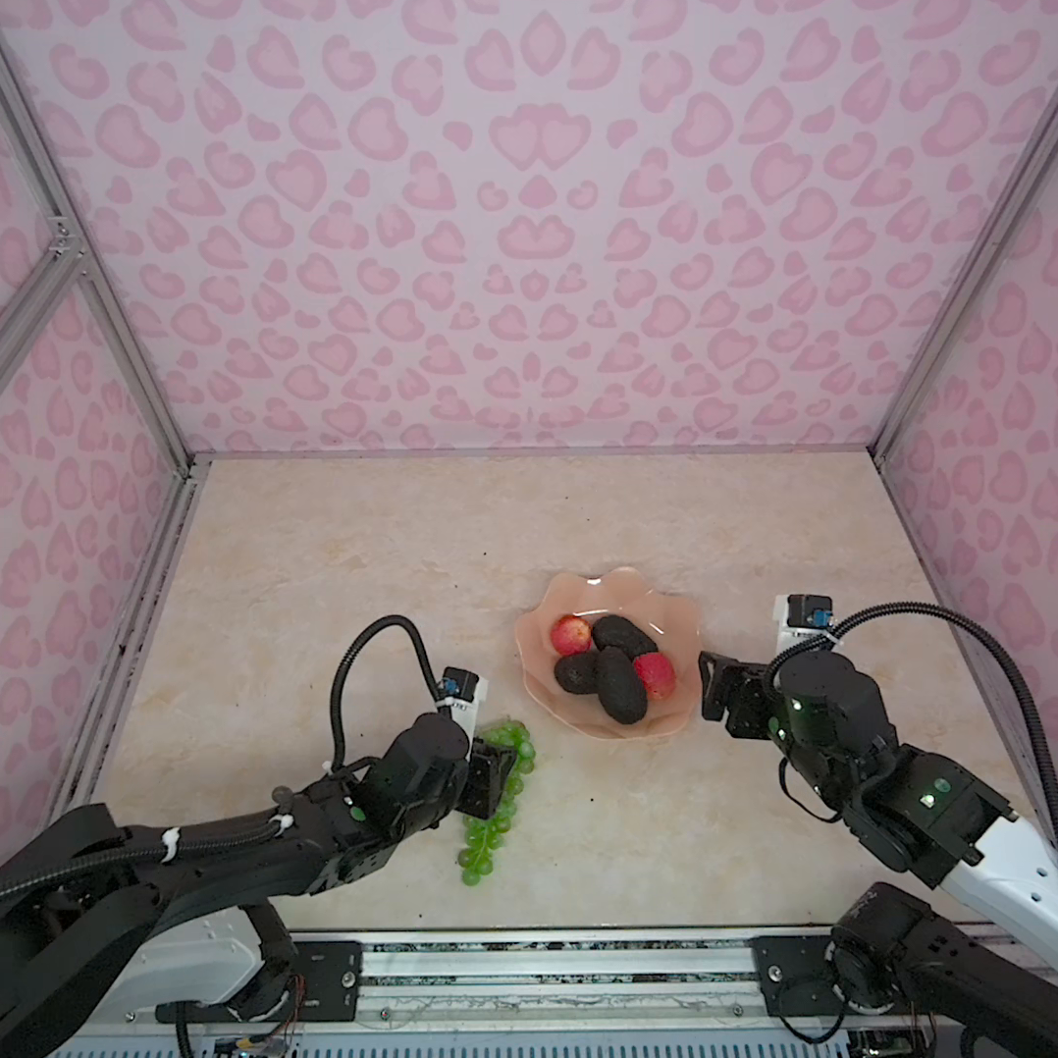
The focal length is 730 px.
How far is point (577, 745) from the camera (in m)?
0.90
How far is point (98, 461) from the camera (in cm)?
104.4
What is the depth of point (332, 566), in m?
1.09
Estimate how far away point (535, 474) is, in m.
1.21
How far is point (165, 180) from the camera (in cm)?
91.6
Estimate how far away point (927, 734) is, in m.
0.92
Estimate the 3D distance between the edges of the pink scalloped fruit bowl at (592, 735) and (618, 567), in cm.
23.2
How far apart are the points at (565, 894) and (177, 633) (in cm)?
62.1
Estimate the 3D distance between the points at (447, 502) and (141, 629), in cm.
48.4
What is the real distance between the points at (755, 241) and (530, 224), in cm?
30.4
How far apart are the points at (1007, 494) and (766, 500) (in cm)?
31.8
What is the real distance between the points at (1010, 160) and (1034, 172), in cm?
3.7
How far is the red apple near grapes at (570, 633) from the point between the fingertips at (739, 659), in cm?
23.0
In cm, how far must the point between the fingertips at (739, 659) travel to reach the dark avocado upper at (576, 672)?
21.1
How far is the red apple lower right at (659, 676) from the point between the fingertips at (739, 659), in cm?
13.8
